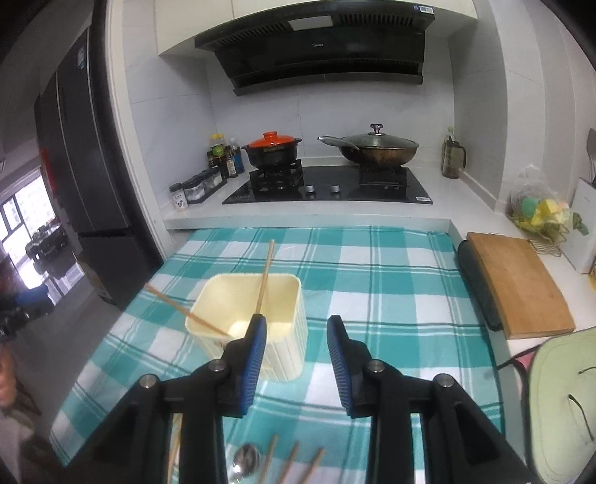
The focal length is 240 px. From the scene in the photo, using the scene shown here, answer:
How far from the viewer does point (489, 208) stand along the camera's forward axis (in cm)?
62.6

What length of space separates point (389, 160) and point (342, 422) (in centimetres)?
76.8

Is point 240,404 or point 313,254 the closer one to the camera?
point 240,404

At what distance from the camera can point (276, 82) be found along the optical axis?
91.4 centimetres

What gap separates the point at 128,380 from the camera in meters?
0.324

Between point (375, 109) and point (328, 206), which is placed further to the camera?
point (375, 109)

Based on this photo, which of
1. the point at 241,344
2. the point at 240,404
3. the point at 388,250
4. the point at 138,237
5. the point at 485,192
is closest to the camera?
the point at 240,404

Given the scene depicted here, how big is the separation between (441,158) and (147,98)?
137.1cm

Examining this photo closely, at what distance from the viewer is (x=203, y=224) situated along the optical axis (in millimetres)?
814

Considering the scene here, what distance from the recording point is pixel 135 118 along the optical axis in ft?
2.087

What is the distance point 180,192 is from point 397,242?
80.7cm

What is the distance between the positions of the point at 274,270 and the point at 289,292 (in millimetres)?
206

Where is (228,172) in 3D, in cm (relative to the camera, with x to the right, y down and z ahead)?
(-36.3, -37.2, 116.9)

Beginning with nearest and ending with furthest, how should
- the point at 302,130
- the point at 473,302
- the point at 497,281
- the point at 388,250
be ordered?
the point at 497,281 < the point at 473,302 < the point at 388,250 < the point at 302,130

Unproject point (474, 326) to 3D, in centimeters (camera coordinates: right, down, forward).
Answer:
(35.4, 16.2, 34.9)

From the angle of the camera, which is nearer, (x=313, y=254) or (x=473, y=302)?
(x=473, y=302)

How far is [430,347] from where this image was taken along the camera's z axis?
337 millimetres

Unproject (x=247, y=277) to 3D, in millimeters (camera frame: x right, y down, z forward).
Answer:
(-84, 58, 382)

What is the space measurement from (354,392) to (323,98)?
1.200 metres

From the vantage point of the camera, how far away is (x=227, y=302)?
1.342 ft

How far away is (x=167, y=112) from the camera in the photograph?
794 millimetres

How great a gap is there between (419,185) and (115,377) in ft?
3.644

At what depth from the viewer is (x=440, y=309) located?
401 mm
